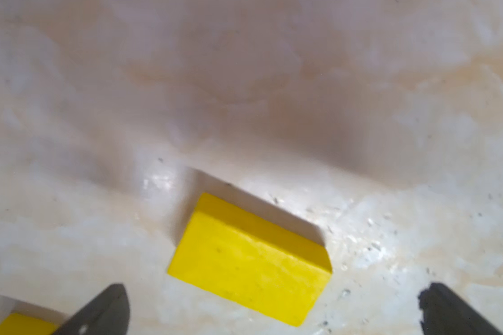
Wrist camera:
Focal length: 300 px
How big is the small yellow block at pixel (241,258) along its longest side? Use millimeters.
59

